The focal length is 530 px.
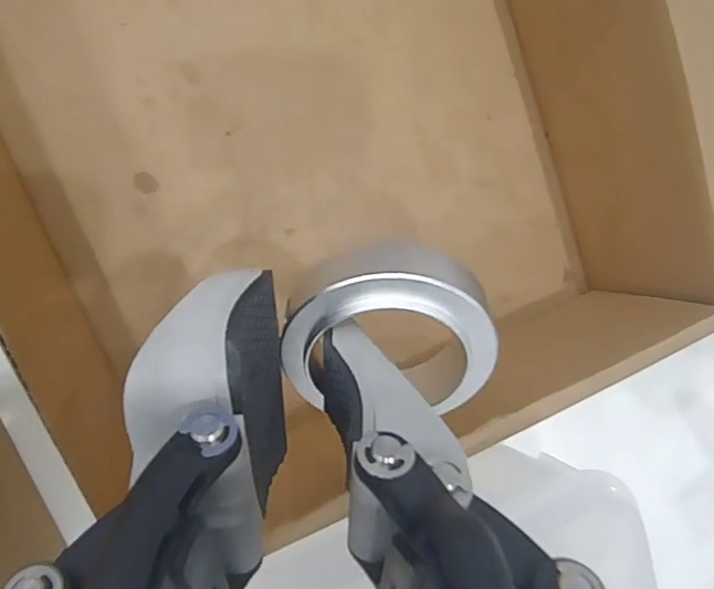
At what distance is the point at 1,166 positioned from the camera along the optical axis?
0.534 feet

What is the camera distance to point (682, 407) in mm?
277

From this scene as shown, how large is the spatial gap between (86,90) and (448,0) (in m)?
0.144

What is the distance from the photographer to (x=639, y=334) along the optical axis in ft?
0.635

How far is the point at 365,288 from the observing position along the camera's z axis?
0.121 m

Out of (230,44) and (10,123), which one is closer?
(10,123)

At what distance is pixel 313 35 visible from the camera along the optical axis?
202mm

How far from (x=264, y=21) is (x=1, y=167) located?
10.8 centimetres

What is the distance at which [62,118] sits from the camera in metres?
0.178

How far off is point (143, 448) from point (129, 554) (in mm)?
29

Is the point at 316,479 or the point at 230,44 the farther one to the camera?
the point at 230,44

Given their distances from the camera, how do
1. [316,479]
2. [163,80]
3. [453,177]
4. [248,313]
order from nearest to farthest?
[248,313] → [316,479] → [163,80] → [453,177]

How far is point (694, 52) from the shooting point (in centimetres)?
17.7

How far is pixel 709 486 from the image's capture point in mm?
288

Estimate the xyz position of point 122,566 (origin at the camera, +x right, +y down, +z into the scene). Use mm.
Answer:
(-33, 38, 69)

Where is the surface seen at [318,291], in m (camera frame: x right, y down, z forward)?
(-0.009, -0.001, 0.124)

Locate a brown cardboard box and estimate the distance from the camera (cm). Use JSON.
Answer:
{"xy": [287, 38], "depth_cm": 19.9}

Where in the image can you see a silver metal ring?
[405, 271]

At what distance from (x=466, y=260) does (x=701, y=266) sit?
0.082 metres
